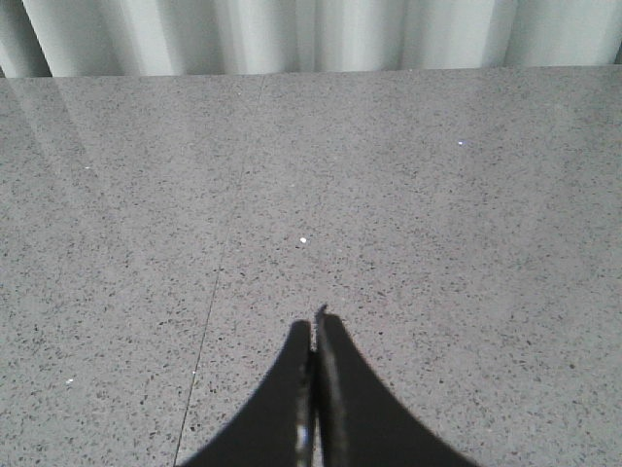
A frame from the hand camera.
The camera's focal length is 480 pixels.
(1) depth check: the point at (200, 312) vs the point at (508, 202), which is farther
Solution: point at (508, 202)
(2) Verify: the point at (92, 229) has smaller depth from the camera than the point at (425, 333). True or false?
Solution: false
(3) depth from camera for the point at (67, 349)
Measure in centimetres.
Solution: 32.1
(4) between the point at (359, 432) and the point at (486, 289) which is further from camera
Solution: point at (486, 289)
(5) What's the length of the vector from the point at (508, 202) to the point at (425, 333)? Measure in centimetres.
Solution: 16.3
